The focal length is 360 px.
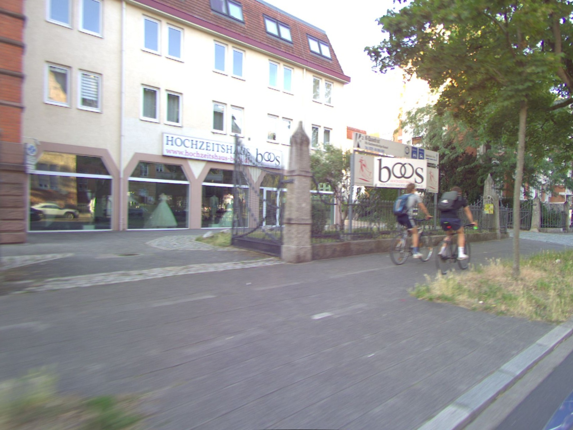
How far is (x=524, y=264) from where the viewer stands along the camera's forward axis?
754cm

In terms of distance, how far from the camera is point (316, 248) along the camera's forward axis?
8432 mm

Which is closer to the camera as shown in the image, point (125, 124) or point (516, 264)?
point (516, 264)

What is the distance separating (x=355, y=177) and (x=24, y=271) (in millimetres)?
8695

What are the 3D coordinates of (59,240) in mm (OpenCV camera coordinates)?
(-6636, 717, 10699)

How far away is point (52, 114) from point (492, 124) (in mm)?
17523

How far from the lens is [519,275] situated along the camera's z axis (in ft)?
20.8

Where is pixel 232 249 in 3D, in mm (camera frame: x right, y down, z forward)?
(-1403, 879, 9363)

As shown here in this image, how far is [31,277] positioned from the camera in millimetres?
5556

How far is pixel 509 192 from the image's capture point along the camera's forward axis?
2753cm

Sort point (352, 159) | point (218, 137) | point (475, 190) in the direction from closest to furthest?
point (352, 159), point (218, 137), point (475, 190)

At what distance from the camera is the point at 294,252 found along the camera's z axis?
26.1 feet

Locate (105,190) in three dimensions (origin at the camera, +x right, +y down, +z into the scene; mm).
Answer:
(-7790, -1039, 15633)

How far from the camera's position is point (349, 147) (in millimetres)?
12068

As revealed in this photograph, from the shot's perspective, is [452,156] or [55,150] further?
[452,156]

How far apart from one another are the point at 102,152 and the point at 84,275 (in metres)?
11.1

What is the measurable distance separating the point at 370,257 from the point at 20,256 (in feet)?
25.3

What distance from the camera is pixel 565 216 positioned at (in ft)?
72.7

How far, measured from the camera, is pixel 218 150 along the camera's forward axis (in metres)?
18.6

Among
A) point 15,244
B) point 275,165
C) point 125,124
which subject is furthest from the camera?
point 125,124

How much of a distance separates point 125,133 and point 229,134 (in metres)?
5.19

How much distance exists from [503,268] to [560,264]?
213 centimetres

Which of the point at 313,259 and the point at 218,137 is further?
the point at 218,137
